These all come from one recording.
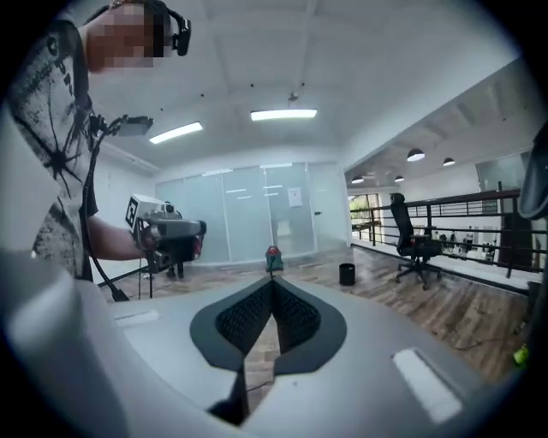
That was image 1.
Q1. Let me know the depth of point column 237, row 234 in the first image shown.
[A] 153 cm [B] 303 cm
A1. [B]

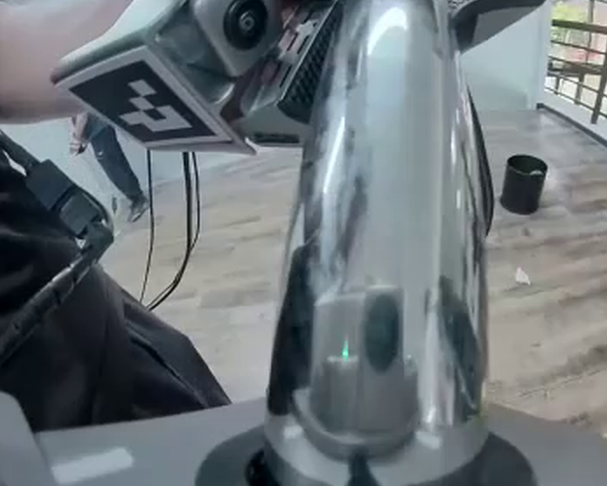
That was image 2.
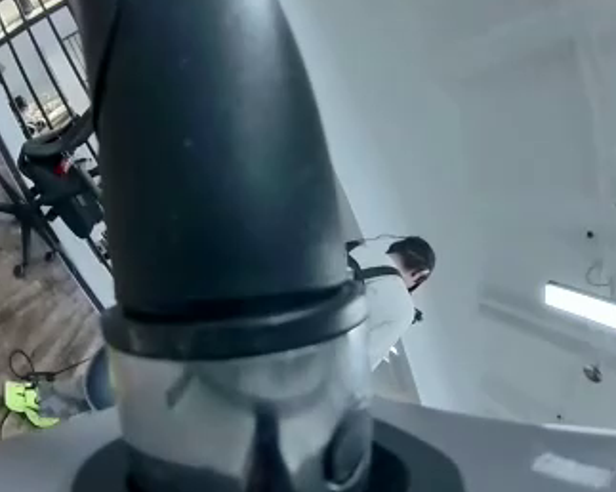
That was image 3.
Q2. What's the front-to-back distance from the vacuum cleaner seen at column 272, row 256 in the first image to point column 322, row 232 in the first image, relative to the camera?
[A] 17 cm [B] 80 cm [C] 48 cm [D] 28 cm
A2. [B]

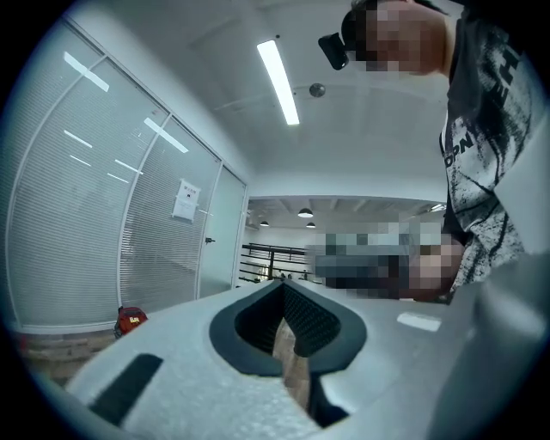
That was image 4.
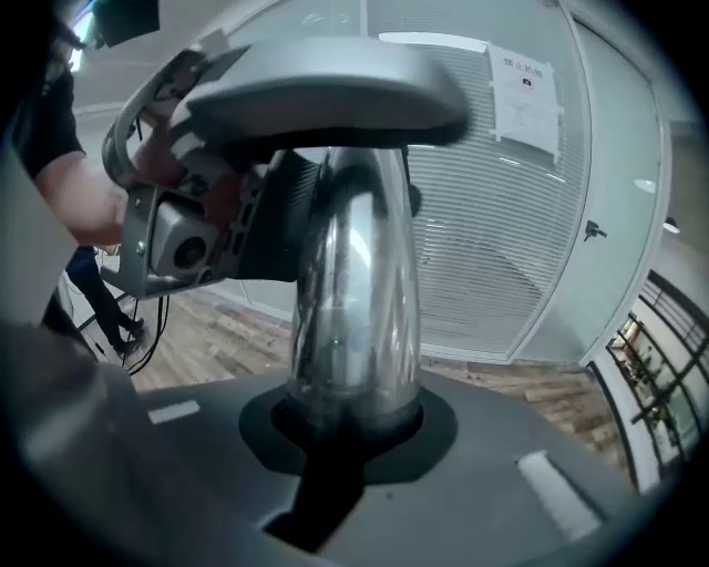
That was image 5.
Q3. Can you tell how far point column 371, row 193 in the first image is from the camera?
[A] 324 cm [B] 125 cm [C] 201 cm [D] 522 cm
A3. [D]

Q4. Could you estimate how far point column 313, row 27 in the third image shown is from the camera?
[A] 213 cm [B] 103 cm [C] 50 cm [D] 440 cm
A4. [A]

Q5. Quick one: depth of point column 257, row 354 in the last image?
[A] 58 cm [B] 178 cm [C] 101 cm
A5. [C]

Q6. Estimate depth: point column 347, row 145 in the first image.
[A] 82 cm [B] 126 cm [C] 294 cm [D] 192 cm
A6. [C]

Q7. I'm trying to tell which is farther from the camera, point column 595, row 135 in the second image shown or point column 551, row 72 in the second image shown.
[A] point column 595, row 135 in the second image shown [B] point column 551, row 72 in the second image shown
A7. [B]

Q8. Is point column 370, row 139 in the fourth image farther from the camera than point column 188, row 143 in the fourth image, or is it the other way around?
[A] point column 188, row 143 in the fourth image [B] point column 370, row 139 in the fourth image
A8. [B]

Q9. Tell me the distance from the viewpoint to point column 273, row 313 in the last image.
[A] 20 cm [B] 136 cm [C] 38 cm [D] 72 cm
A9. [B]

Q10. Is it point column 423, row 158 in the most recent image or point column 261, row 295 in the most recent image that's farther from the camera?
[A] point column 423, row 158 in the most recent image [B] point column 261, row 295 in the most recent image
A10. [B]

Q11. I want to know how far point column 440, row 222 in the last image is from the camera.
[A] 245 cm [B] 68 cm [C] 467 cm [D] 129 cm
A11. [B]

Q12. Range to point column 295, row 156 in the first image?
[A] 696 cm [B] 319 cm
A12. [B]

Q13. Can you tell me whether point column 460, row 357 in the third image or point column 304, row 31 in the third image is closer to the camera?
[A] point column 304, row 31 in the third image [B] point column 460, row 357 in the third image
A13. [A]

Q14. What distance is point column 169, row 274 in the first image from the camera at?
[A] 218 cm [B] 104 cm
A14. [A]

